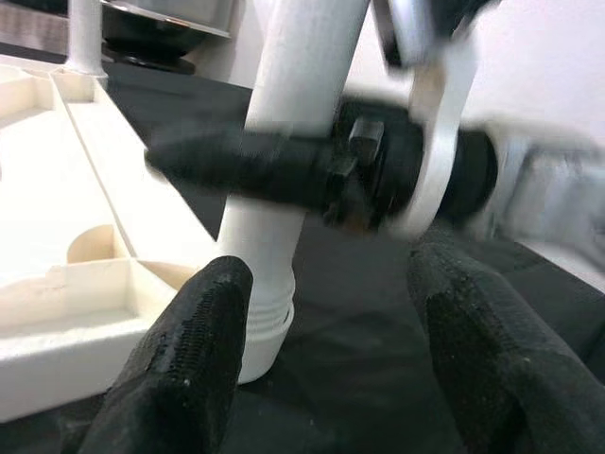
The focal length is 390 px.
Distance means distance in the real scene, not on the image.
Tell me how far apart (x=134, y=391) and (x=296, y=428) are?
15.7 cm

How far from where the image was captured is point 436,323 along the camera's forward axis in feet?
0.263

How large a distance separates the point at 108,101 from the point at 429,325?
1.543 ft

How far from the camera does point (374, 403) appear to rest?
0.220 meters

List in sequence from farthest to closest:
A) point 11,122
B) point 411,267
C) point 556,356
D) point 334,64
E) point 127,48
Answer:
point 127,48, point 11,122, point 334,64, point 411,267, point 556,356

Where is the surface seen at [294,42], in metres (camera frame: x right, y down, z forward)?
(-0.005, -0.062, 0.131)

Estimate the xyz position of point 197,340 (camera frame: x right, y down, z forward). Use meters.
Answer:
(-0.019, 0.020, 0.066)

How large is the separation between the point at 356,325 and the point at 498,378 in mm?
220

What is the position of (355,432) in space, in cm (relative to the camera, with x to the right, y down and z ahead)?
(2.5, 11.2, 20.4)

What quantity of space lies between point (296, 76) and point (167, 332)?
0.325 ft

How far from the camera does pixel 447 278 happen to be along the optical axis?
7.8 centimetres

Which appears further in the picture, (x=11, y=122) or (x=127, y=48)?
(x=127, y=48)

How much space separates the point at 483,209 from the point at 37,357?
184 millimetres

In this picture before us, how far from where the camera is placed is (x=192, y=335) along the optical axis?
66mm

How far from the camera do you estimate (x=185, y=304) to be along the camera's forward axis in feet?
0.239

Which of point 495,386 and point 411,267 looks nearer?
point 495,386

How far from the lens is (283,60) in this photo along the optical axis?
0.437 feet

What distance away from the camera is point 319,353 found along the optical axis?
241 millimetres

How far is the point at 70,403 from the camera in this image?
0.528ft

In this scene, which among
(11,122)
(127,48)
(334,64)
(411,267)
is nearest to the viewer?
(411,267)

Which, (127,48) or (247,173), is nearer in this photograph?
(247,173)

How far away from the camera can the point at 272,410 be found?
196 millimetres

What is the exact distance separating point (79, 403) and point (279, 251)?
10.7cm
